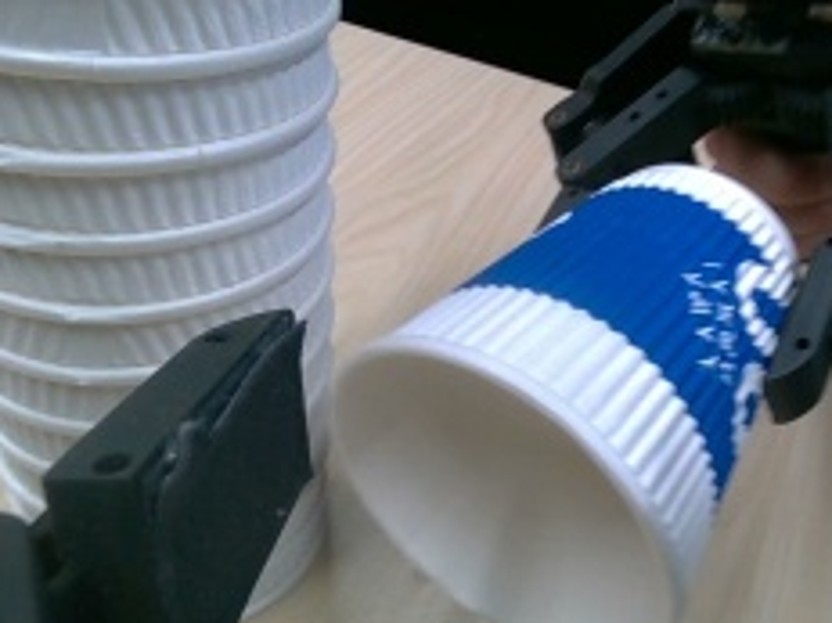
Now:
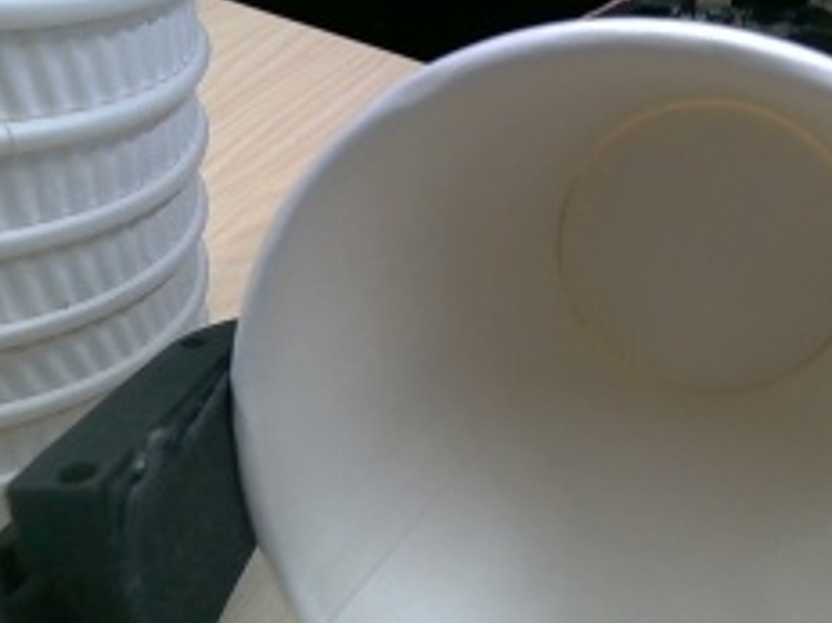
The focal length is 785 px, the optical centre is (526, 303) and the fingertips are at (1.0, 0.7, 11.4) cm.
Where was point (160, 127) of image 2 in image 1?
[302, 145]
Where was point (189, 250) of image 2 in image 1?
[319, 244]
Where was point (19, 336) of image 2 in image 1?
[199, 307]
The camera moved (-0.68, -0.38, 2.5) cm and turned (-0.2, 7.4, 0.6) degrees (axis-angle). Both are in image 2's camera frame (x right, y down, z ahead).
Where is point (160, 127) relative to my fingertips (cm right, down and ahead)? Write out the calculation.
In image 1: (302, 145)
Lens distortion: small
With the camera's turn undone = (302, 145) rotated by (0.2, -7.4, -0.6) degrees = (186, 138)
Shift in x = 186 − 160 = 26 px
Pixels from centre = 186 − 526 = -340 px
Depth = (focal length × move right − pixels from centre × move ahead) ÷ shift = (785 × (-0.68) − (-340) × 2.5) ÷ 26 = (-533.8 − (-850)) ÷ 26 = 316.2 ÷ 26 = 12.2 cm
Right of the camera = (x − centre x) × depth ÷ focal length = (160 − 526) × 12.2 ÷ 785 = -5.7 cm
Down from the camera = (y − centre y) × depth ÷ focal length = (127 − 303) × 12.2 ÷ 785 = -2.7 cm
Offset = (right, down, depth) − fingertips = (-5.7, -2.7, 12.2) − (1.0, 0.7, 11.4) = (-6.7, -3.4, 0.8) cm
Between the fingers? no
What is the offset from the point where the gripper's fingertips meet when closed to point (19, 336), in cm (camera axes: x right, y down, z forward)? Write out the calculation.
In image 1: (199, 307)
Lens distortion: small
With the camera's turn undone = (199, 307) rotated by (0.2, -7.4, -0.6) degrees = (73, 309)
Shift in x = 73 − 19 = 54 px
Pixels from centre = 73 − 526 = -453 px
Depth = (focal length × move right − pixels from centre × move ahead) ÷ shift = (785 × (-0.68) − (-453) × 2.5) ÷ 54 = (-533.8 − (-1132.5)) ÷ 54 = 598.7 ÷ 54 = 11.1 cm
Right of the camera = (x − centre x) × depth ÷ focal length = (19 − 526) × 11.1 ÷ 785 = -7.2 cm
Down from the camera = (y − centre y) × depth ÷ focal length = (336 − 303) × 11.1 ÷ 785 = 0.5 cm
Offset = (right, down, depth) − fingertips = (-7.2, 0.5, 11.1) − (1.0, 0.7, 11.4) = (-8.2, -0.2, -0.3) cm
Between the fingers? no
